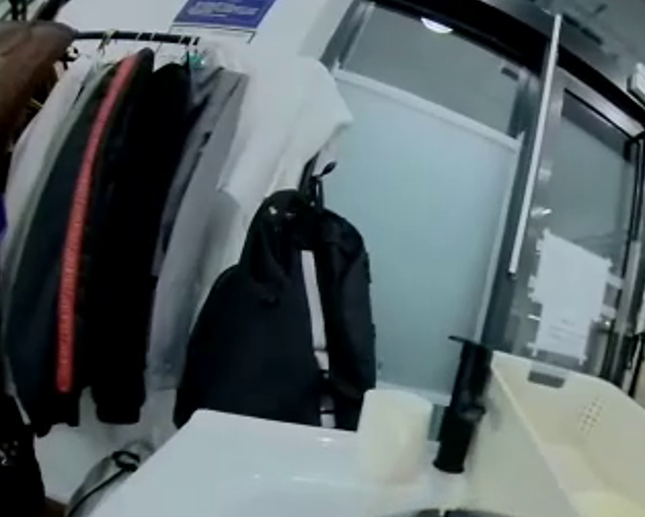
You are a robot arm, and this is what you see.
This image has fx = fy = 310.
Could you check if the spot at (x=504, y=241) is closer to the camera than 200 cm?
yep
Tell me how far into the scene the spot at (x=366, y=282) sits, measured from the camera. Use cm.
66.7 cm
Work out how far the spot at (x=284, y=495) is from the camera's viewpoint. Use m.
0.266 m
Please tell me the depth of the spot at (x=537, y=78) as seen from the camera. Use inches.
51.7 in
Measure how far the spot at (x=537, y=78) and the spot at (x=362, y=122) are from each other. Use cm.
93.9 cm
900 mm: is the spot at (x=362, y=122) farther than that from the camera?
yep
